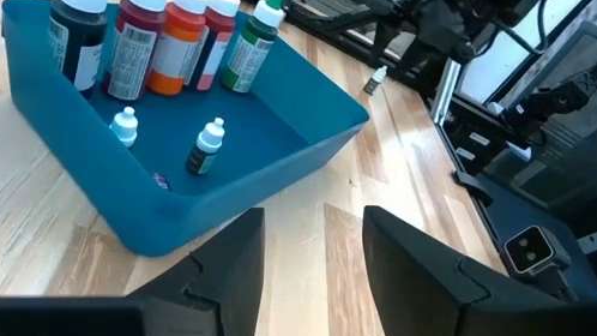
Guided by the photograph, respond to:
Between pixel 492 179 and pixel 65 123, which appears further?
pixel 492 179

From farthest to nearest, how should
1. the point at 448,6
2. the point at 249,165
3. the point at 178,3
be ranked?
the point at 448,6, the point at 249,165, the point at 178,3

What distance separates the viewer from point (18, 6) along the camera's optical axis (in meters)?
0.23

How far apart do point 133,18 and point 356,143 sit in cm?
29.4

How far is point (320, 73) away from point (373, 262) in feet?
1.09

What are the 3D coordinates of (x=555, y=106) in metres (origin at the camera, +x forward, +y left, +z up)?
(0.797, -0.519, 0.125)

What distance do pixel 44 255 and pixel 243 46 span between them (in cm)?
27.1

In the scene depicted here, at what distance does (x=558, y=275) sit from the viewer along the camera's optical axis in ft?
1.30

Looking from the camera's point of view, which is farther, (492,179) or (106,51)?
(492,179)

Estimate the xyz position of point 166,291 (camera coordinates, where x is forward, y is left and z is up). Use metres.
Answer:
(0.061, 0.021, -0.020)

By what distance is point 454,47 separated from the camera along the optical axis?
0.52m

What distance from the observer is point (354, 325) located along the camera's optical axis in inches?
10.87

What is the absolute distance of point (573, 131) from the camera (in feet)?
5.47

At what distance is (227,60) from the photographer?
0.42 meters

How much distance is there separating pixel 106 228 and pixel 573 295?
42.5cm

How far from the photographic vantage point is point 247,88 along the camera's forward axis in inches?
16.90

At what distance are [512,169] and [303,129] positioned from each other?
155.7cm

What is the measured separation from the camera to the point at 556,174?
1.69m

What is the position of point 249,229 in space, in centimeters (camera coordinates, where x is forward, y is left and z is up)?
(8.9, 1.1, -1.4)

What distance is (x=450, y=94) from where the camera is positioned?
0.73 meters

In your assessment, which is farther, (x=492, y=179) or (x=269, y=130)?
(x=492, y=179)

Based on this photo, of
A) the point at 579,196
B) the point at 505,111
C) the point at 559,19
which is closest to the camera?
the point at 505,111

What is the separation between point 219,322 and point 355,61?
2.364 ft
